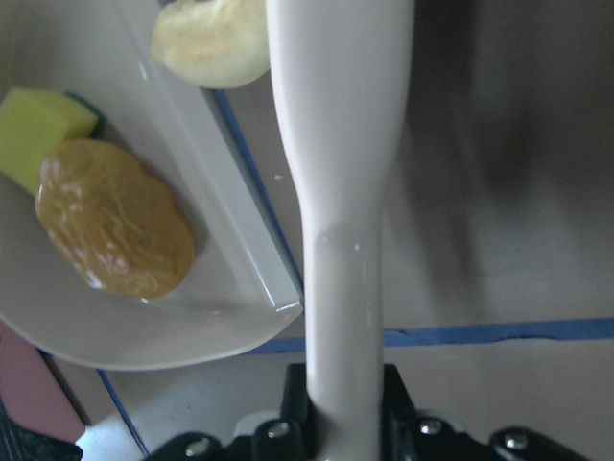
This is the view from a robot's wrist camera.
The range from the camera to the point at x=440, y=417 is 117 mm.
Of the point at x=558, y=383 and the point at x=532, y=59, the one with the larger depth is the point at x=558, y=383.
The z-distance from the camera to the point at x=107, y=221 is 222 mm.
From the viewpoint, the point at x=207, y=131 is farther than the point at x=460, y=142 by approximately 50 mm.
